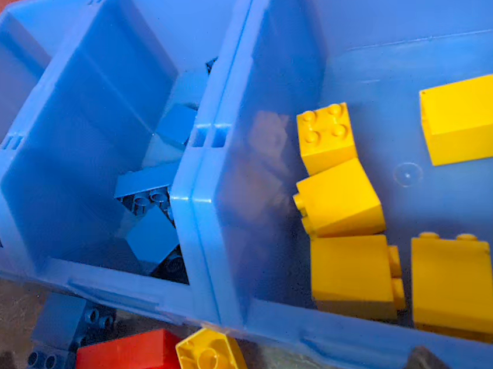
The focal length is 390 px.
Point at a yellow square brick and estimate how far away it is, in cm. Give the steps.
Position in the image: (325, 130)
Endpoints: (319, 109), (332, 166)
Size in the image = √((332 - 319)² + (166 - 109)²) = 58 px
Real size ≈ 3.5 cm
Depth = focal length × real size / size in the image = 390 × 3.5 / 58 = 23.5 cm
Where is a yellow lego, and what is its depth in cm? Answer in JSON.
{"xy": [469, 119], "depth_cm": 21.7}
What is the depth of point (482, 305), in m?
0.169
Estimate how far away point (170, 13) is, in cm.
34.6
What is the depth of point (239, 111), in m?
0.190
